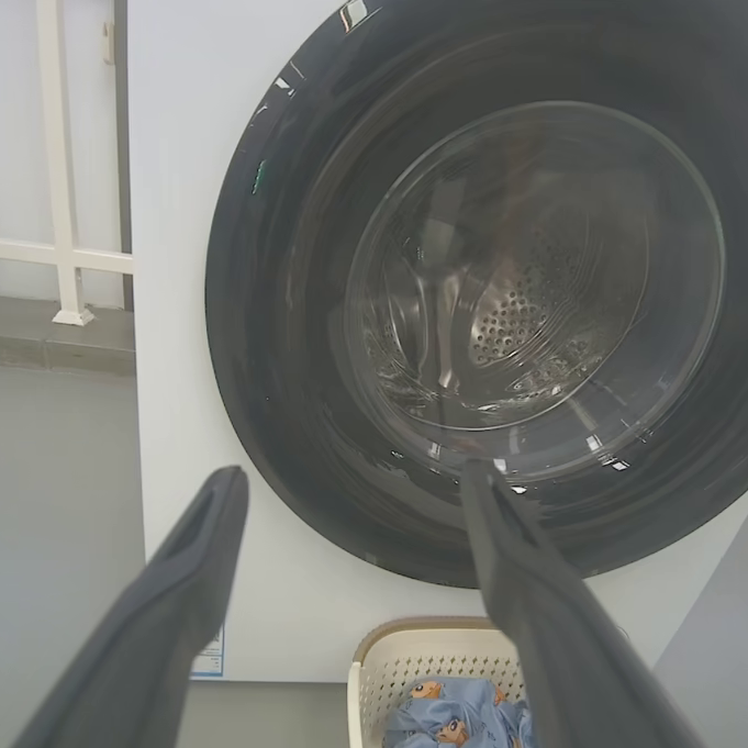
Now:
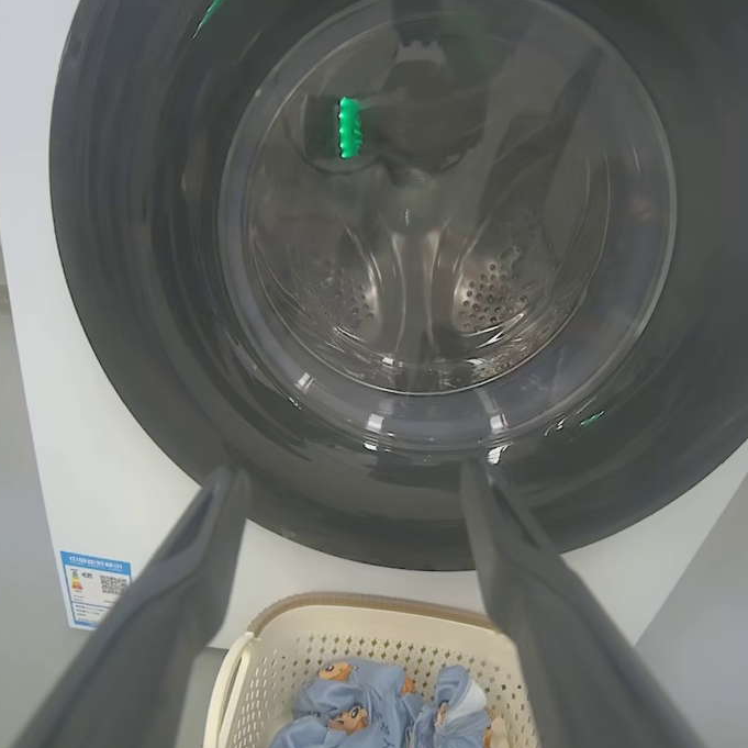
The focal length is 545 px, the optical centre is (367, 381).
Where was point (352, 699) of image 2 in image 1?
[450, 713]
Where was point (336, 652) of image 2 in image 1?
[418, 673]
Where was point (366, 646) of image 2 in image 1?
[446, 664]
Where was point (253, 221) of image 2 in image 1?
[366, 287]
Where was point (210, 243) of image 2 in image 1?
[332, 309]
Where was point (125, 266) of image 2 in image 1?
[266, 335]
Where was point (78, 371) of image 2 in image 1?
[194, 432]
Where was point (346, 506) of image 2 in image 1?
[447, 536]
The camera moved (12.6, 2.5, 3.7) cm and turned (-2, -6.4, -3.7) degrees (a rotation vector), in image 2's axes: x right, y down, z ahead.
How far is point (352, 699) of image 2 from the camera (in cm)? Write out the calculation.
In image 1: (450, 713)
Lens distortion: small
Without the rotation = (450, 713) rotated by (2, 6.4, 3.7) degrees = (490, 701)
Shift in x = 490 - 352 = 138 px
Pixels from centre = 490 - 367 = 123 px
Depth = (focal length × move right - pixels from centre × move ahead) / shift = (545 × 12.6 - 123 × 3.7) / 138 = (6867 - 455.1) / 138 = 6411.9 / 138 = 46.5 cm
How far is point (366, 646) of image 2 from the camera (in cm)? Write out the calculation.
In image 1: (446, 664)
Lens distortion: small
Without the rotation = (446, 664) rotated by (2, 6.4, 3.7) degrees = (489, 652)
Shift in x = 489 - 366 = 123 px
Pixels from centre = 489 - 367 = 122 px
Depth = (focal length × move right - pixels from centre × move ahead) / shift = (545 × 12.6 - 122 × 3.7) / 123 = (6867 - 451.4) / 123 = 6415.6 / 123 = 52.2 cm
